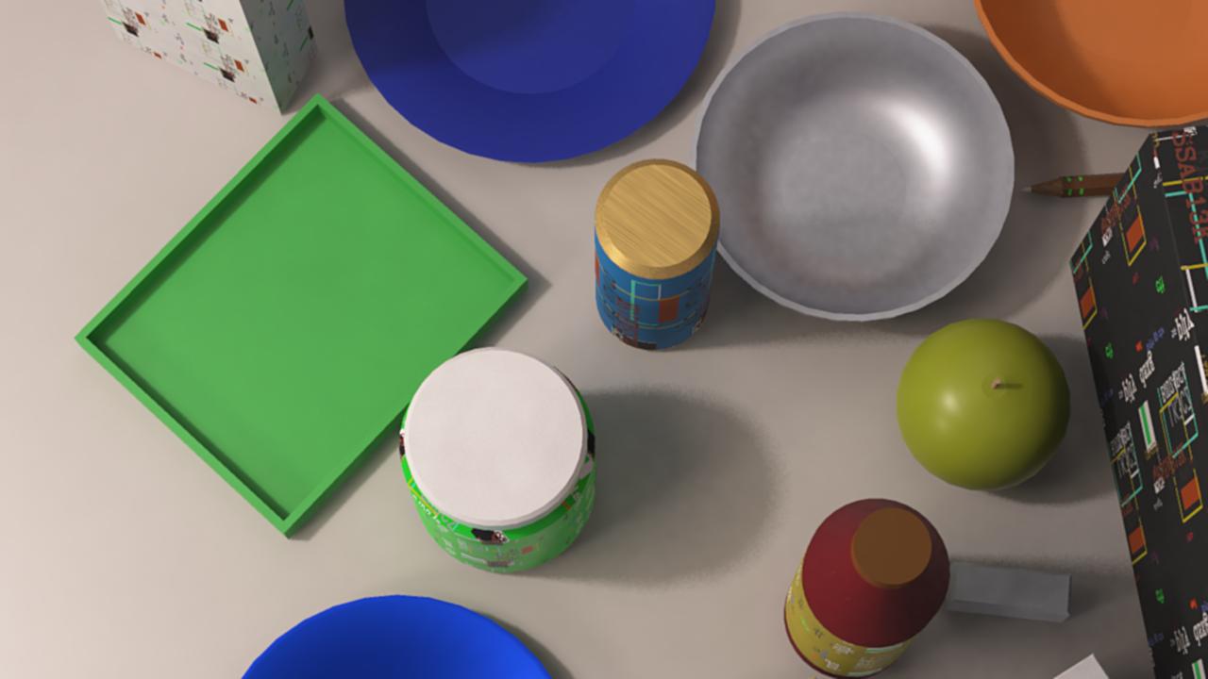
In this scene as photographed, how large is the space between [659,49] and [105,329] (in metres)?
0.29

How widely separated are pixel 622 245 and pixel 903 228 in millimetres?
192

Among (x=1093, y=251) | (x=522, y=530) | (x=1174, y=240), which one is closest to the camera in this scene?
(x=1174, y=240)

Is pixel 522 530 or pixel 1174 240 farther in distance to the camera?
pixel 522 530

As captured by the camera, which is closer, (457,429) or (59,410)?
(457,429)

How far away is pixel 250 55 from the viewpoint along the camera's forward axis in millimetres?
1180

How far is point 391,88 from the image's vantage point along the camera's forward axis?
1.24 metres

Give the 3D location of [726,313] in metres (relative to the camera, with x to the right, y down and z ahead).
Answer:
(0.057, -0.012, 1.231)

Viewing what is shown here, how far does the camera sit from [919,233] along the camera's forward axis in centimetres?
123.5

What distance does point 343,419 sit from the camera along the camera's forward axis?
3.988 feet

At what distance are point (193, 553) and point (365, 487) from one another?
0.275ft

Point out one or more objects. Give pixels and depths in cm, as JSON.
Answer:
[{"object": "bottle", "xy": [865, 587], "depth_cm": 103.3}, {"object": "can", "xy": [655, 253], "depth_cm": 109.9}]

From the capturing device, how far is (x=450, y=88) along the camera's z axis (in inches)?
49.14

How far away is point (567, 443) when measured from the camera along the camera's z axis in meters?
1.10

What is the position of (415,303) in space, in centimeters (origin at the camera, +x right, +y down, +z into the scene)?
(-8.8, -1.7, 122.9)

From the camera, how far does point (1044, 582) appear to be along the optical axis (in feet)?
3.85

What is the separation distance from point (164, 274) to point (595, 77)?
0.737 ft

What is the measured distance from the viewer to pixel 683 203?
110.4 cm
